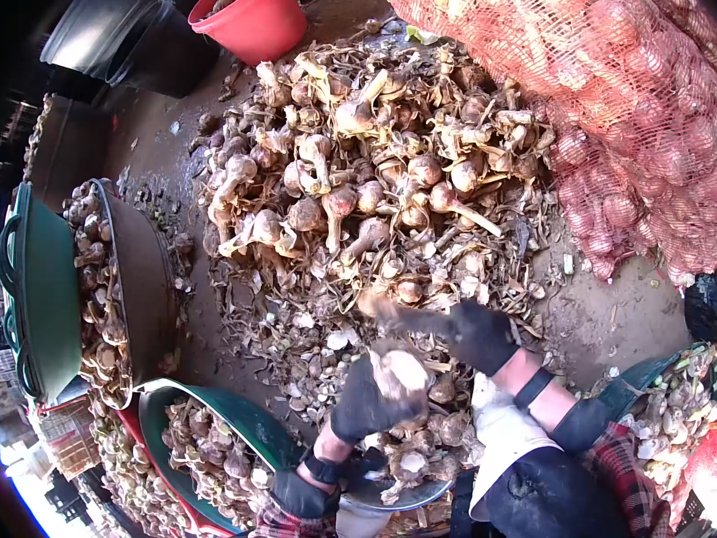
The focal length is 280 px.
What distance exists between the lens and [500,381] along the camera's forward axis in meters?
0.295

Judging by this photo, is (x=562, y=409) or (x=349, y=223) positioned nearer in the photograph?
(x=562, y=409)

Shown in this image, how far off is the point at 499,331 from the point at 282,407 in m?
0.528

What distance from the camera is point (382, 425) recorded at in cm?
22.6

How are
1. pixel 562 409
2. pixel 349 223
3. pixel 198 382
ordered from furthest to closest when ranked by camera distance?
pixel 198 382, pixel 349 223, pixel 562 409

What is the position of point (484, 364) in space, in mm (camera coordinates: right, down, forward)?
(158, 120, 307)

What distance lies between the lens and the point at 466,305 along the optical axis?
333 millimetres

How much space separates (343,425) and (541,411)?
0.244 metres

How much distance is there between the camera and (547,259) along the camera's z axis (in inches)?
16.95

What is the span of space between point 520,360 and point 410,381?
0.546ft

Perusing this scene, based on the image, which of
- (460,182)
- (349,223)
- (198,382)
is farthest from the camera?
(198,382)

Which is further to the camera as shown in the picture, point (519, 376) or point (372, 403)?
point (519, 376)

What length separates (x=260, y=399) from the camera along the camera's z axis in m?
0.584

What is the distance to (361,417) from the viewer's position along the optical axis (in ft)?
0.790

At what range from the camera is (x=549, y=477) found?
14.0 cm

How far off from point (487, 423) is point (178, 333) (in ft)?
2.448

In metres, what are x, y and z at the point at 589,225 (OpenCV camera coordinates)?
(0.398, -0.080, 0.350)

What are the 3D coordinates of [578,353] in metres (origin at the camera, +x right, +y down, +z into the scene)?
(0.434, 0.166, 0.399)

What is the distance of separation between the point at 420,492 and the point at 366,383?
401 mm

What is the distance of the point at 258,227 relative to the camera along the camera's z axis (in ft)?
1.470

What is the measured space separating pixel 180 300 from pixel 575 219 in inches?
35.93

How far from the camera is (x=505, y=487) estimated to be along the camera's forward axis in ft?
0.573

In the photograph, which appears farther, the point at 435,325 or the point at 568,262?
the point at 568,262
